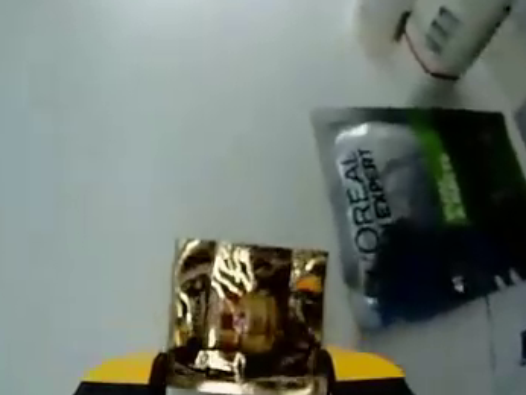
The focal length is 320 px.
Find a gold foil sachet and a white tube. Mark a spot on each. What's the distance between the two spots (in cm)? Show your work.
Gold foil sachet: pixel (248, 301), depth ~ 12.7 cm
White tube: pixel (458, 12), depth ~ 10.0 cm
Gap in the image plane ~ 16.4 cm
Depth gap = 12.7 - 10.0 = 2.7 cm
Distance = sqrt(gap in the image plane**2 + depth gap**2) = sqrt(16.4**2 + 2.7**2) = 16.6 cm
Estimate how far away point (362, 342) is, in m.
0.131
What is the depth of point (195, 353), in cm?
12.2
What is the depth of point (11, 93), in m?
0.187
